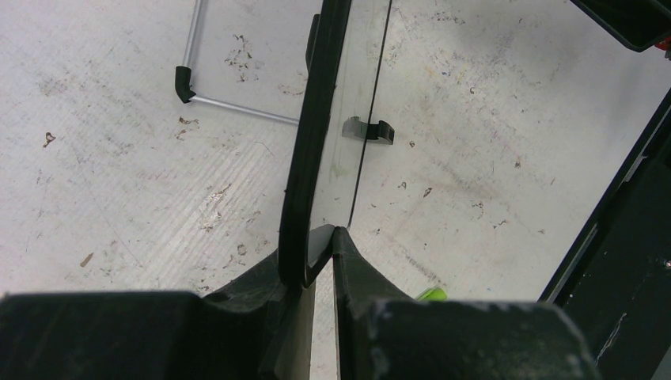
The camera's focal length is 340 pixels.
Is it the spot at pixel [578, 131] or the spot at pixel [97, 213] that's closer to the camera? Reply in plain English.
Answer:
The spot at pixel [97, 213] is the nearer one.
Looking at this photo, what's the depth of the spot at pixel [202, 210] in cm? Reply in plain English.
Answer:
Roughly 27 cm from the viewpoint.
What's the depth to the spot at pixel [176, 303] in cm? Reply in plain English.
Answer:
Close to 3 cm.
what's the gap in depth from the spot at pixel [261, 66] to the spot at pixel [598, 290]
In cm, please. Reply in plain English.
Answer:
About 7 cm further away.
